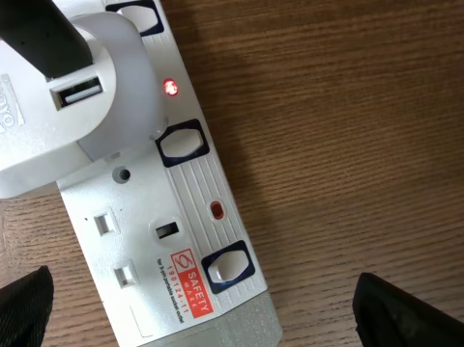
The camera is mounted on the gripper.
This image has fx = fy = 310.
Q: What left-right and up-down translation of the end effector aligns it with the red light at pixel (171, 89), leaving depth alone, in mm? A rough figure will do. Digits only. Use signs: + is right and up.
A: -13, 50
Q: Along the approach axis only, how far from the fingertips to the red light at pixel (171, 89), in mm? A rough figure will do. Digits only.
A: 53
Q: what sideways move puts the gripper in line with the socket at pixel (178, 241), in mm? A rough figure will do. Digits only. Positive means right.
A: -10
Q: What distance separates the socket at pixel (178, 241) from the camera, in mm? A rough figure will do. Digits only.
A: 124
